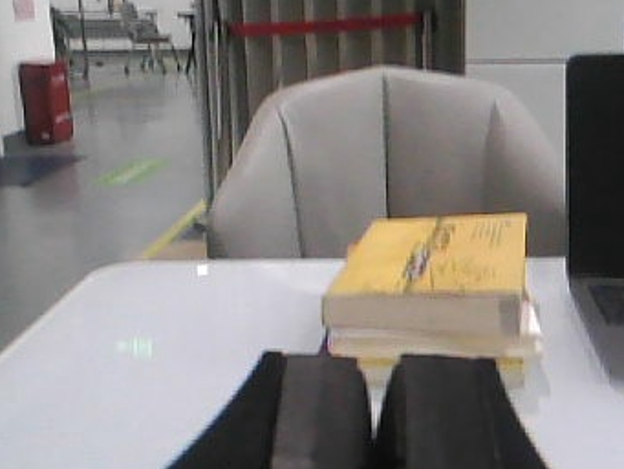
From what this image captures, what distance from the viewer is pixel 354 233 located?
3.933ft

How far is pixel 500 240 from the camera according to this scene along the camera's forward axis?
73.6cm

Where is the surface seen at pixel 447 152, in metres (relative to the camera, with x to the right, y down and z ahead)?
(0.181, -0.109, 1.190)

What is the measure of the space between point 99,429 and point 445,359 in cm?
53.2

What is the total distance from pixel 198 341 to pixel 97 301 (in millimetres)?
150

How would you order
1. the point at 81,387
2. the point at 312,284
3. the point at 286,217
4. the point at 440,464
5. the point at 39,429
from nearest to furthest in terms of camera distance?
the point at 440,464, the point at 39,429, the point at 81,387, the point at 312,284, the point at 286,217

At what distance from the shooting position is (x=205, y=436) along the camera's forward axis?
9.7cm

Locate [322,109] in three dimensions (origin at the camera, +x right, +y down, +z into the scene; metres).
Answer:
(0.015, -0.167, 1.190)

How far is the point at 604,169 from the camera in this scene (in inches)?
31.70

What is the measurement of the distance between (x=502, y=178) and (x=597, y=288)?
37.6cm

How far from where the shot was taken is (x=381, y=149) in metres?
1.216

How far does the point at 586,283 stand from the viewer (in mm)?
805

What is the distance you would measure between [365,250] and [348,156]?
0.458 metres

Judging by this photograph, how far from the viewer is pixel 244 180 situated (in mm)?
1125

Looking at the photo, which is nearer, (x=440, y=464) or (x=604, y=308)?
(x=440, y=464)

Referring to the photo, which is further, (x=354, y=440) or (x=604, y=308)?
(x=604, y=308)

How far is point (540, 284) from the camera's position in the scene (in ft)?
2.732

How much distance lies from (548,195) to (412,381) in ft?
3.393

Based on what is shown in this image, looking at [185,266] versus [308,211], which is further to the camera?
[308,211]

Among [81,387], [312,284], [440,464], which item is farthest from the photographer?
[312,284]

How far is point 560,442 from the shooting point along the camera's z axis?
1.824 feet

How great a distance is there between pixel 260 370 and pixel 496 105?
1108 millimetres

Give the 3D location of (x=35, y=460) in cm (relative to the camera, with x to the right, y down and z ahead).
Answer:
(-17.0, 13.9, 57.5)
